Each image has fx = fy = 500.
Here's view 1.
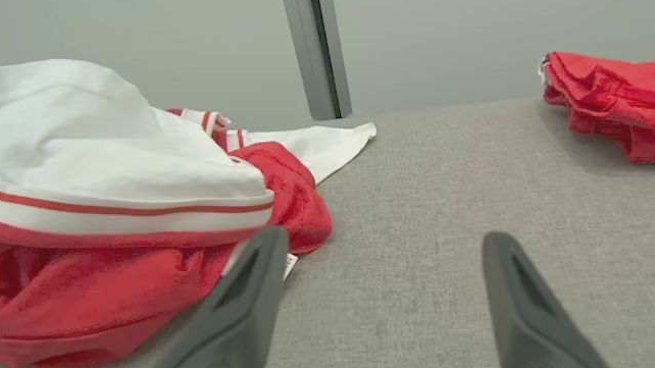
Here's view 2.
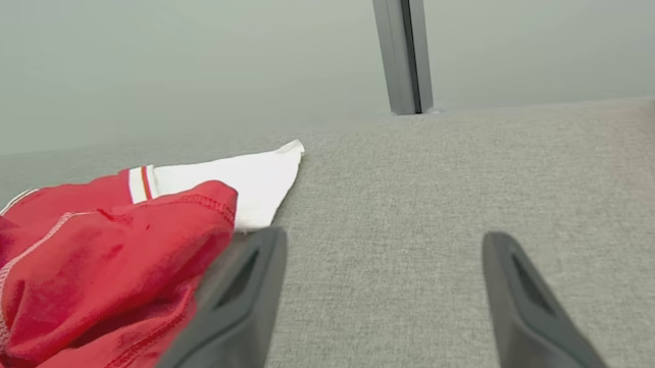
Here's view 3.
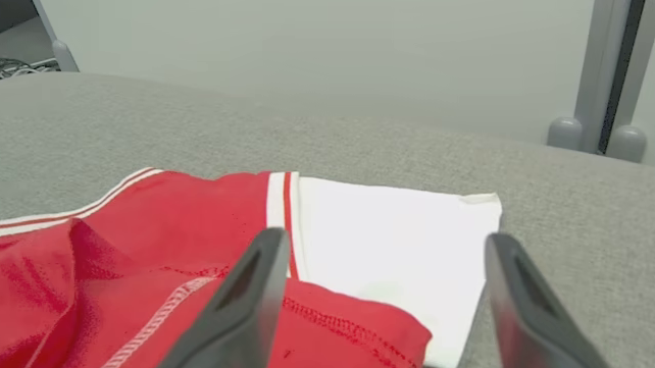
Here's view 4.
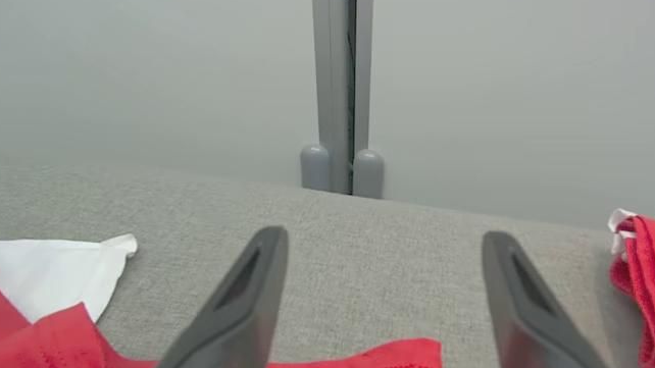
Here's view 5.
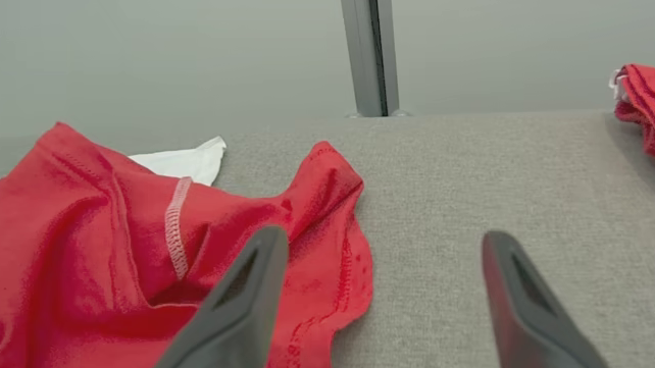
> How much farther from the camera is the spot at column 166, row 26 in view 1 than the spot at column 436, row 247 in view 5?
467 mm.
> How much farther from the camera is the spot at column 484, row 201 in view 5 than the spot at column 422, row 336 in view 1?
71 mm.
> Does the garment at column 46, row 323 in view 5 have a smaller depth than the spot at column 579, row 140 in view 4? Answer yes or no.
Yes.
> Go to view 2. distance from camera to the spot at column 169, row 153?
Approximately 452 mm.
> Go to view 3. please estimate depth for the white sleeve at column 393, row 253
Approximately 231 mm.
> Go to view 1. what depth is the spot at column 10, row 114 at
Approximately 237 mm.
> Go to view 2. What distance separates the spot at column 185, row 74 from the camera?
Approximately 784 mm.
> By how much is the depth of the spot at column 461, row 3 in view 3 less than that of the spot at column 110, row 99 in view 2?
282 mm.
